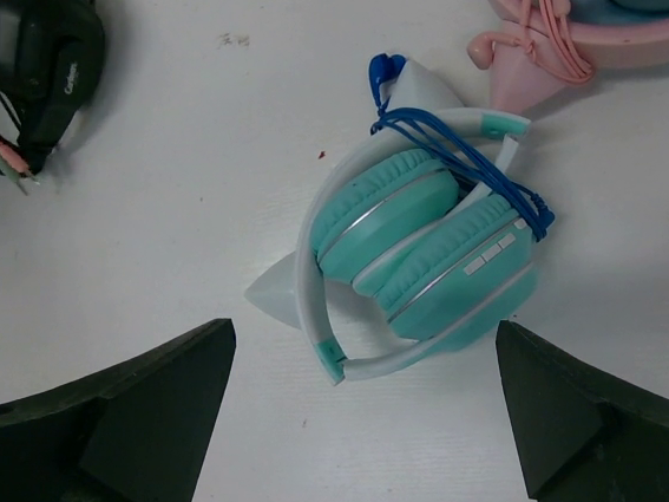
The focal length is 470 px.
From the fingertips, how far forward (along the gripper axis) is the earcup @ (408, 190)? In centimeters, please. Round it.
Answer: 9 centimetres
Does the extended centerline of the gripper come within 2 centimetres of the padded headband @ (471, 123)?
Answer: No
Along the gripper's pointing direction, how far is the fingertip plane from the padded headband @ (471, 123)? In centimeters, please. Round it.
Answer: 13 centimetres
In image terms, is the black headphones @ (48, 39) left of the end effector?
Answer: Yes
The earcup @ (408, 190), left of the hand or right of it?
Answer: Right
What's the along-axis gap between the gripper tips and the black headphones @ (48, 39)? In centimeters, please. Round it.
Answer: 25 centimetres
